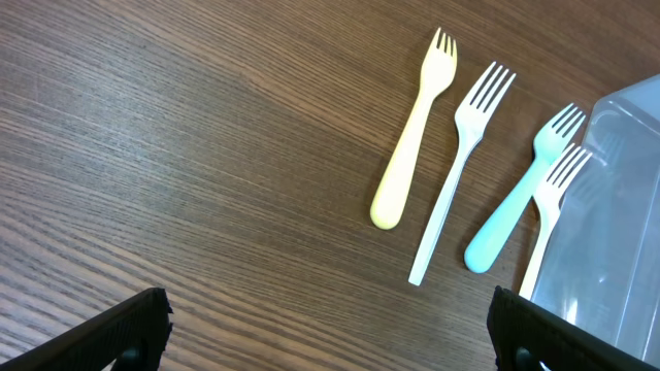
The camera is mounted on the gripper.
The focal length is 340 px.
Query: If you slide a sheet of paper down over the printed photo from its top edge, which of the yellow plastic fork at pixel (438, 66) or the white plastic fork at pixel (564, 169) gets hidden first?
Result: the yellow plastic fork
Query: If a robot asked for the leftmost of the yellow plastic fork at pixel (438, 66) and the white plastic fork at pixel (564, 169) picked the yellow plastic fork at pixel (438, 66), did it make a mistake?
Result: no
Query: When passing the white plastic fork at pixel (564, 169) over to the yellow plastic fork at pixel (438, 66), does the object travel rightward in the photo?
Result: no
